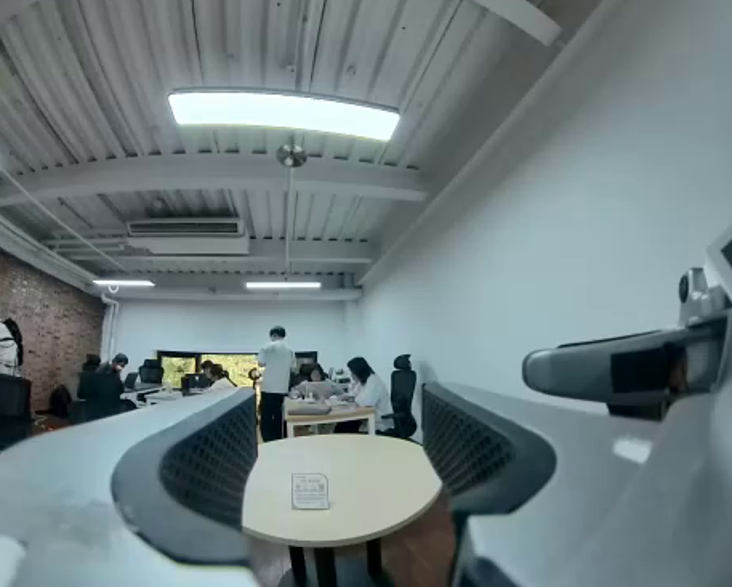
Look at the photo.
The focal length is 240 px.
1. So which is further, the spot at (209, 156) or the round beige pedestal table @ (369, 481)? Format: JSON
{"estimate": "spot at (209, 156)"}
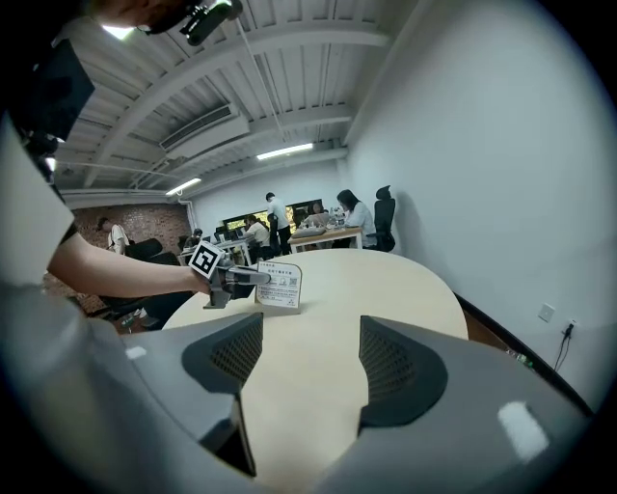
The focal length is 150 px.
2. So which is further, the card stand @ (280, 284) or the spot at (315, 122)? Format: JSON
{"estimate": "spot at (315, 122)"}
